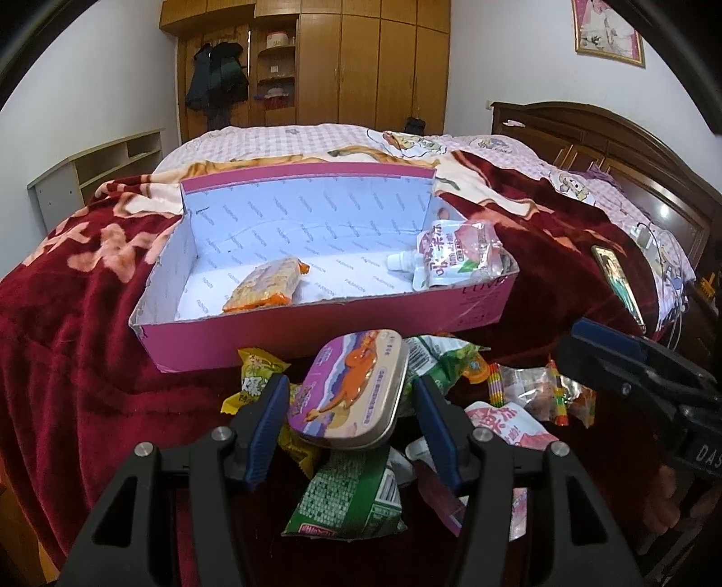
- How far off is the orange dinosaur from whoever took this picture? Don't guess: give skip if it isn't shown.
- 0.109 meters
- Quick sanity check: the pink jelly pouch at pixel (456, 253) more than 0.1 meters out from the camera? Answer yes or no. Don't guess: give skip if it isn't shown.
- yes
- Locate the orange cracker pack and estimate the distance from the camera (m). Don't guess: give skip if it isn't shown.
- (266, 285), 0.169 meters
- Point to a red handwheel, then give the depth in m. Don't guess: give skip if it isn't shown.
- skip
